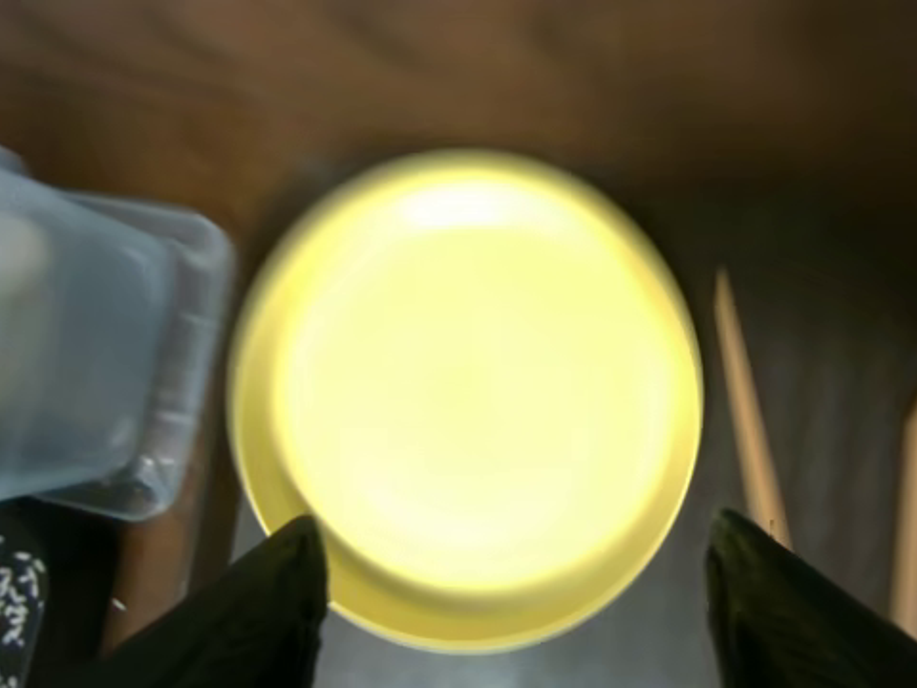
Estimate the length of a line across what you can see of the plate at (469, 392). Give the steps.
Physical size ≈ 18.7 cm
Opposite edges: (230, 401), (702, 401)
Size in pixels = 702 - 230 = 472 px
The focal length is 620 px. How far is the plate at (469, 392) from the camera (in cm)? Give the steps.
Depth = focal length × physical size / size in pixels = 620 × 18.7 / 472 = 24.6 cm
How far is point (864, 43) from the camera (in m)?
0.25
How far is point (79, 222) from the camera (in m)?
0.23
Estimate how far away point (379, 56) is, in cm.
28.7
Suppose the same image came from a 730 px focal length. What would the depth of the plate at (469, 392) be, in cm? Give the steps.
Depth = focal length × physical size / size in pixels = 730 × 18.7 / 472 = 28.9 cm
